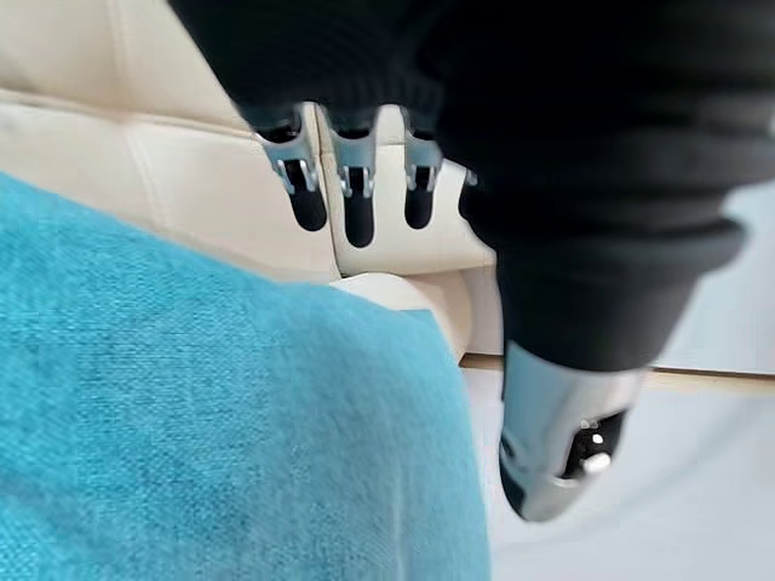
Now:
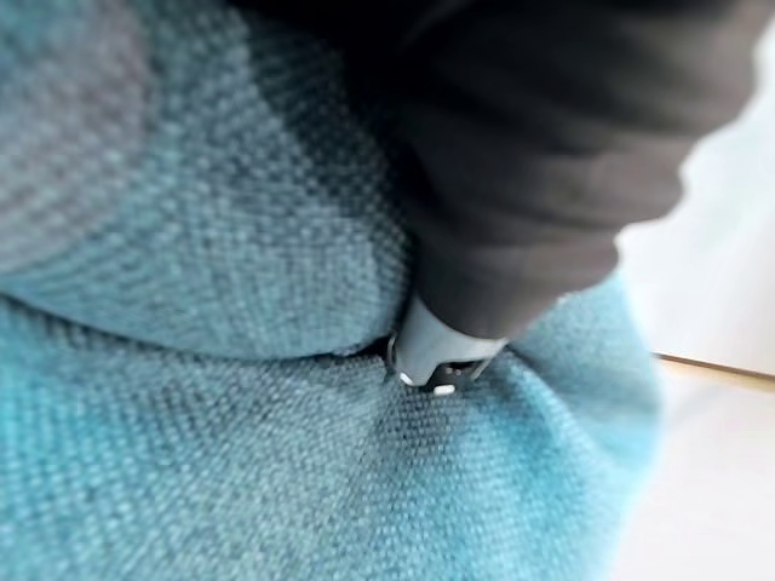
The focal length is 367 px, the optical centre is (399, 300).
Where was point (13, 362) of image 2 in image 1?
out of view
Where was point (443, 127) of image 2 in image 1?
moved
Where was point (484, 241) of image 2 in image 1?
moved
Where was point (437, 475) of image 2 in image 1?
out of view
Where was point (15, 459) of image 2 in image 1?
out of view
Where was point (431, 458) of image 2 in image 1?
out of view
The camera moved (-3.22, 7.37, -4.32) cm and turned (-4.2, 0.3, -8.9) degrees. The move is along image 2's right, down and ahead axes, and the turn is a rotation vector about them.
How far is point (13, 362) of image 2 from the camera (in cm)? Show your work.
In image 1: out of view, so can't triangulate
Depth ~ 6.6 cm
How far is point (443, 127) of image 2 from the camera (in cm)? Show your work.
In image 1: it moved, so can't triangulate
Depth ~ 5.6 cm
